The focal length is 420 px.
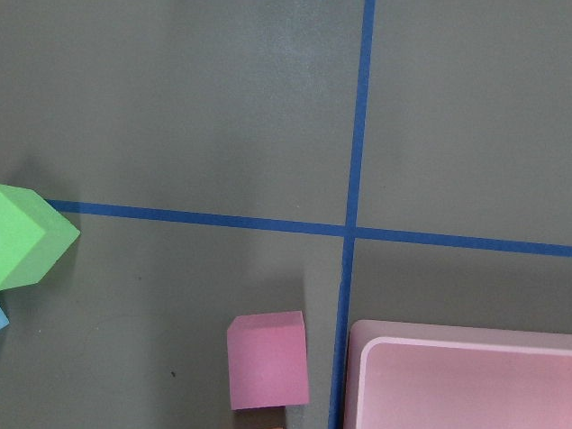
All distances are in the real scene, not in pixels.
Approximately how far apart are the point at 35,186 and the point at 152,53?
161 millimetres

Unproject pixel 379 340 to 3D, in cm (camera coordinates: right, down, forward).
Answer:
(7.4, 9.9, 32.7)

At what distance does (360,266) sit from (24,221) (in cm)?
27.5

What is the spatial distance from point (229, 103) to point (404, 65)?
0.163m

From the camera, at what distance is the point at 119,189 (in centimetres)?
37.6

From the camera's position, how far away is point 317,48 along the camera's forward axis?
1.244 ft

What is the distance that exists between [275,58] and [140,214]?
0.617ft

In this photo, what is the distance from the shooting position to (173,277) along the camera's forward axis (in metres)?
0.373

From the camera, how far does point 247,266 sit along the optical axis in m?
0.373

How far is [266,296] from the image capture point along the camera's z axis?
1.221 ft

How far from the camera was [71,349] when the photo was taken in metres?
0.371

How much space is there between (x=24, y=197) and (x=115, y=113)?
10.6 cm

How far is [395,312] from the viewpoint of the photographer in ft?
1.217

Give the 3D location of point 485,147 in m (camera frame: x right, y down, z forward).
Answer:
(0.180, -0.061, 0.375)

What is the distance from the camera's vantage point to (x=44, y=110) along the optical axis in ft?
1.244

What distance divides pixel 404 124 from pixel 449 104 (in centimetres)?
4.4

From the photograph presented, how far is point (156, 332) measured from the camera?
37.2cm

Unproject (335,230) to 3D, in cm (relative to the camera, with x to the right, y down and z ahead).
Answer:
(4.5, 1.4, 37.4)
